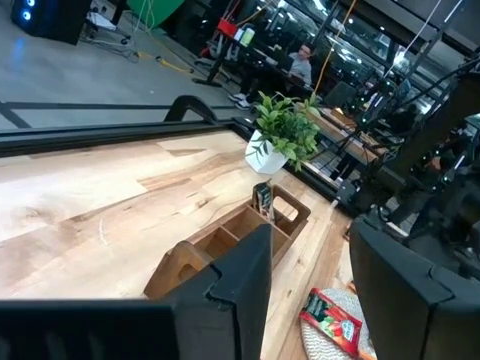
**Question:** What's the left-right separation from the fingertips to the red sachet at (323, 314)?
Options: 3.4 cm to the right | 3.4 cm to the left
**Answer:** 3.4 cm to the right

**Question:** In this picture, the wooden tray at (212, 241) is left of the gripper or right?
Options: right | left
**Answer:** left

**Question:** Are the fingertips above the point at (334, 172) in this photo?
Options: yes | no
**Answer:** no

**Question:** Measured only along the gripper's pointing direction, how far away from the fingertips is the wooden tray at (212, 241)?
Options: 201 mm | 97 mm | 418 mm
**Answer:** 201 mm

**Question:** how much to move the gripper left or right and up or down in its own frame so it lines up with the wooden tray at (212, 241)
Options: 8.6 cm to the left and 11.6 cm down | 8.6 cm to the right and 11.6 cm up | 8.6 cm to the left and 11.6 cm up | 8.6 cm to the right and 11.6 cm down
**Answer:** 8.6 cm to the left and 11.6 cm down

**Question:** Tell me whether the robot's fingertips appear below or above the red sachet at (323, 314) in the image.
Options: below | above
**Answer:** above

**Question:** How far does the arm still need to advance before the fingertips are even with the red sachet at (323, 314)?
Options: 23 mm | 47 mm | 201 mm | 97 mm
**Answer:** 201 mm

